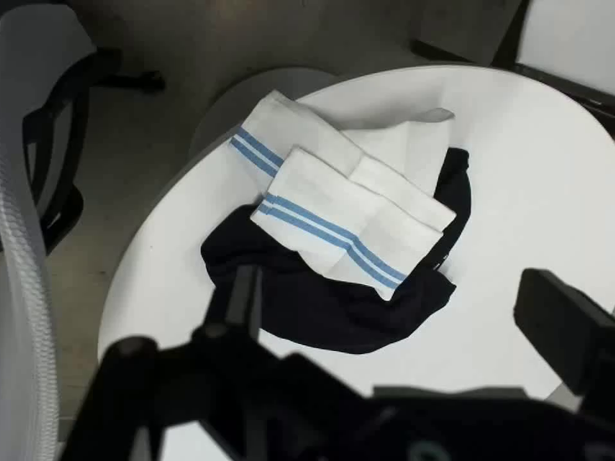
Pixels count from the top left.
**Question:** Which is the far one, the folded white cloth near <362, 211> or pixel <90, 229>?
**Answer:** Pixel <90, 229> is more distant.

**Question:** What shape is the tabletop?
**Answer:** The tabletop looks round, with a curved edge.

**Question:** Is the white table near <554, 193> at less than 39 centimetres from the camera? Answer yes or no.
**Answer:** No.

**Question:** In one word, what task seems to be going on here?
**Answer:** Folding

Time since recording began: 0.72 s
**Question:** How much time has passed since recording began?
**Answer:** 0.72 s have passed since recording began.

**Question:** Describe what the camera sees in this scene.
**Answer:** White cloths with blue stripes lie on top of a crumpled black cloth on a white table. Dark, blurry parts of a gripper show at the bottom and right of the view. Part of a chair with a mesh surface is visible on the left.

